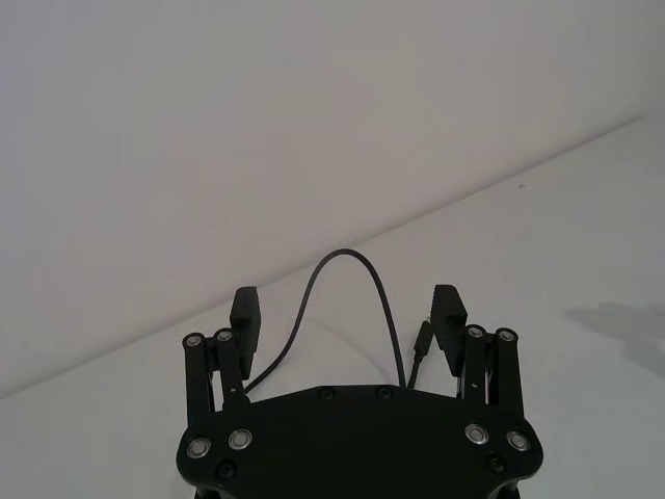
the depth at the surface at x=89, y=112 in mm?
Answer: 326
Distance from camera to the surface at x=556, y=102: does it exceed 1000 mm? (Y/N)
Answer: N
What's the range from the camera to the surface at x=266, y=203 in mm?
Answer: 430
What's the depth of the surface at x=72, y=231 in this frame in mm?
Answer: 348
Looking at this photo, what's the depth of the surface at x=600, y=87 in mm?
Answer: 586
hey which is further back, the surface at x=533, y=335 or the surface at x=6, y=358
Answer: surface at x=6, y=358
